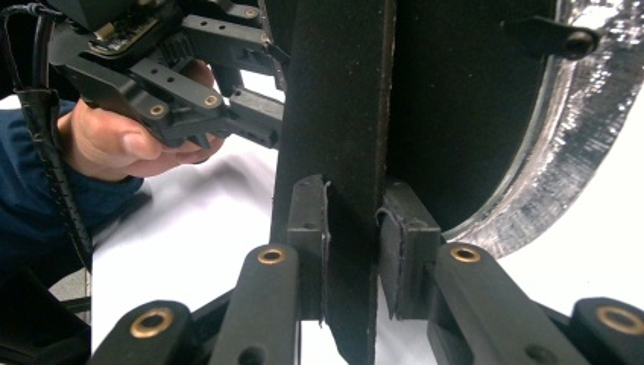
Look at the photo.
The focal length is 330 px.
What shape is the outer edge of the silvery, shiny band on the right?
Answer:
Curved, like part of a circle
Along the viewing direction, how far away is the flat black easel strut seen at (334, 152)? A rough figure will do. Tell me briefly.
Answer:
Its depth is about 96 mm.
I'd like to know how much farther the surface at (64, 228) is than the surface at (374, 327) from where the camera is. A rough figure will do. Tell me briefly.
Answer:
Something like 181 mm.
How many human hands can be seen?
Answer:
One hand
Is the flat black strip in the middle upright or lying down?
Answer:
The flat black strip is upright.
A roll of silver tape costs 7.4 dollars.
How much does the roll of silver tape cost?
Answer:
The roll of silver tape costs 7.4 dollars.
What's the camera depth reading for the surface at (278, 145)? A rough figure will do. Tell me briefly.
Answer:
Somewhere near 137 mm.
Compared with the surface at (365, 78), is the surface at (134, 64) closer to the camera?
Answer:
no
